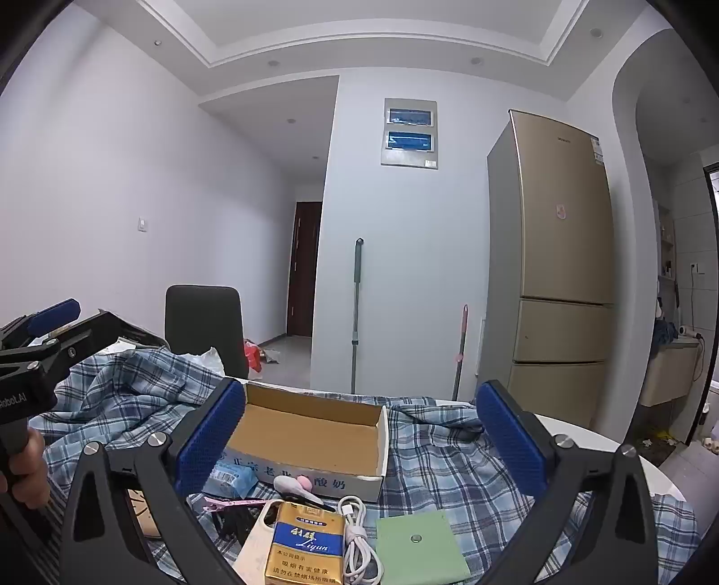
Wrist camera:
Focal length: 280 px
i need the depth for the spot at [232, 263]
8.9 ft

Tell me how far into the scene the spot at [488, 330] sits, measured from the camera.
4.3 ft

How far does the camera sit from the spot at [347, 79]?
4.7 ft

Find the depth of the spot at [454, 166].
4.5 ft

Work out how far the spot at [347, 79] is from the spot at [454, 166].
3.2 ft

